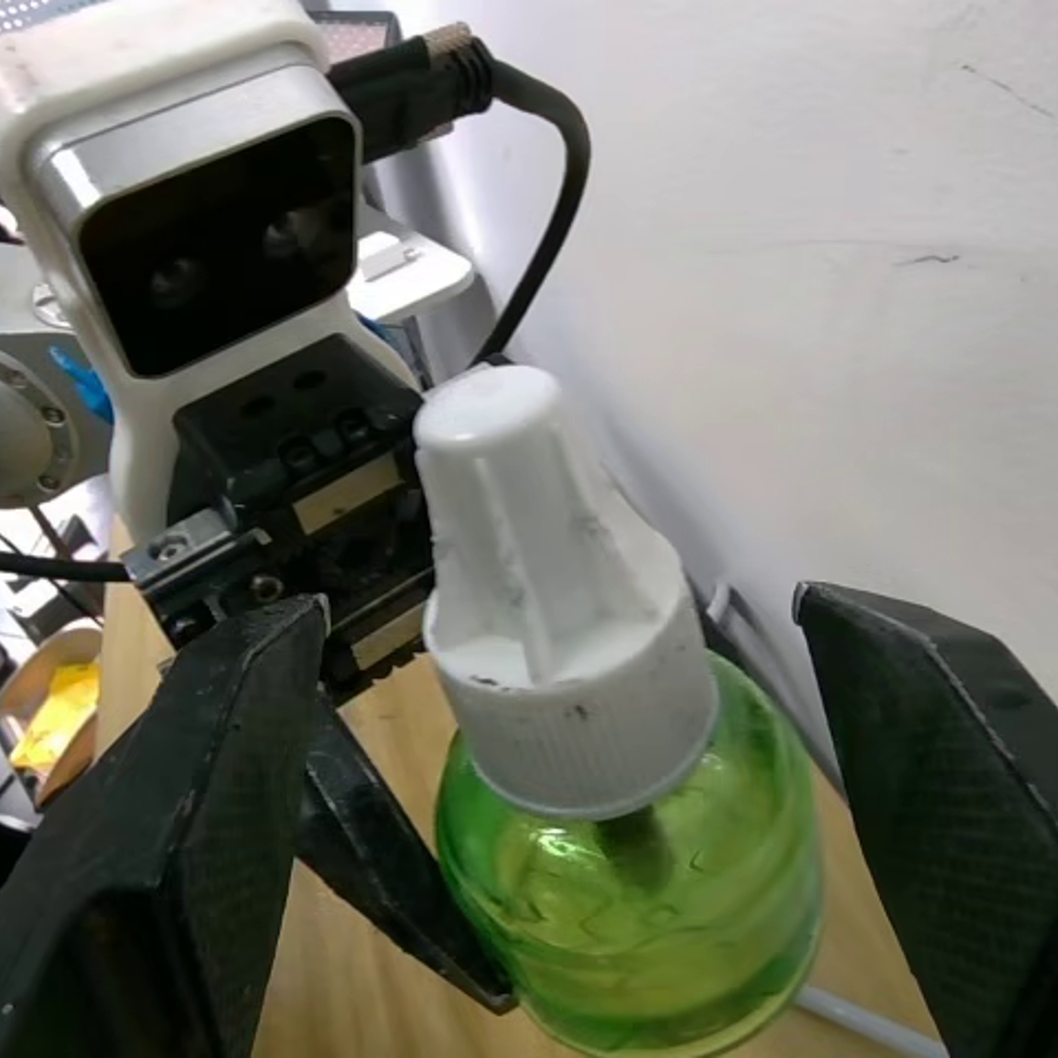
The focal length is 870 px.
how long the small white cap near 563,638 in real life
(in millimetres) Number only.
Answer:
50
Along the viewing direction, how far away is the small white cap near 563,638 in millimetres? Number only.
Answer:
84
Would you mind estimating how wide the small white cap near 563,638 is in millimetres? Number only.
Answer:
29
